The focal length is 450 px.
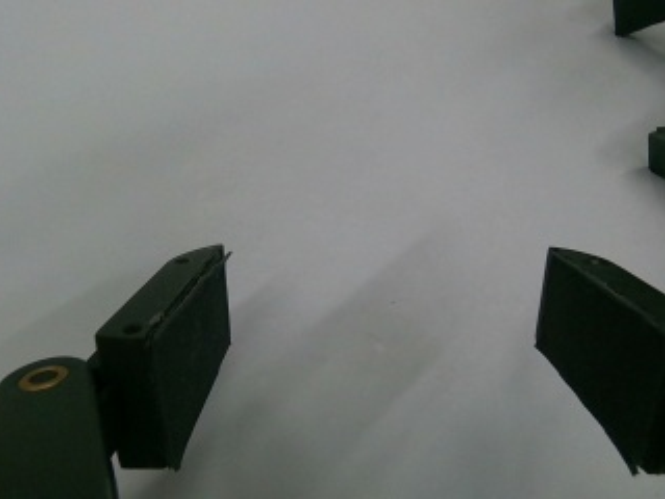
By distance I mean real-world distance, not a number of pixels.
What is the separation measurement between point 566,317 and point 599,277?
1.2cm

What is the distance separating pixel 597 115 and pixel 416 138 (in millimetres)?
86

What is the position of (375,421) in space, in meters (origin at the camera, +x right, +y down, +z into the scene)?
(0.011, 0.044, 0.114)

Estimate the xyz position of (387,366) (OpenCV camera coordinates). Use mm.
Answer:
(15, 32, 121)

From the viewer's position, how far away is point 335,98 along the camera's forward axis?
0.522ft

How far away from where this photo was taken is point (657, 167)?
0.555 ft

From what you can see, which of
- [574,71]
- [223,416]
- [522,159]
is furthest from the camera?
[574,71]

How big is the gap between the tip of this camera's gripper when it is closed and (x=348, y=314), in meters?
0.018

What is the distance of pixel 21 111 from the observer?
0.439 ft

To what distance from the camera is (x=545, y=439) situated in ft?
0.395

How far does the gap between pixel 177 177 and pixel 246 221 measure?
24 mm

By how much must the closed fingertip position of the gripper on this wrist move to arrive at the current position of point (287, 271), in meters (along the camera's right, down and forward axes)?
(-0.025, -0.001, 0.014)

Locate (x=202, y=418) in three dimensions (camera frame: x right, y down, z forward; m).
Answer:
(-0.031, 0.040, 0.107)

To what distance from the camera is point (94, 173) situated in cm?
13.0

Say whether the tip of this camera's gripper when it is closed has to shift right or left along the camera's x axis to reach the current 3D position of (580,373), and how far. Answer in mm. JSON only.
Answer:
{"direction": "right", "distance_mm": 35}

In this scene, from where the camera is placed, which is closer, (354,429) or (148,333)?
(148,333)

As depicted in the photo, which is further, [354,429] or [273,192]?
[273,192]

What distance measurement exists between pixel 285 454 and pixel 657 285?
0.443 feet

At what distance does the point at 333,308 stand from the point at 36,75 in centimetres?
11.6

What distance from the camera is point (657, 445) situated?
69 mm

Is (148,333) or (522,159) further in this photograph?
(522,159)

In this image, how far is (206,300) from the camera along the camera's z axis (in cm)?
8.4

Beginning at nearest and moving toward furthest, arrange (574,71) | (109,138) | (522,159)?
(109,138)
(522,159)
(574,71)

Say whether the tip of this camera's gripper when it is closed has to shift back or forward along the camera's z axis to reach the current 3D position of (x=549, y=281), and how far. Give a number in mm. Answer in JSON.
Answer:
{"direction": "back", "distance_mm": 18}

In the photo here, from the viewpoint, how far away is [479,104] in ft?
0.564

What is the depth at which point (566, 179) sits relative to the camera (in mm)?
164
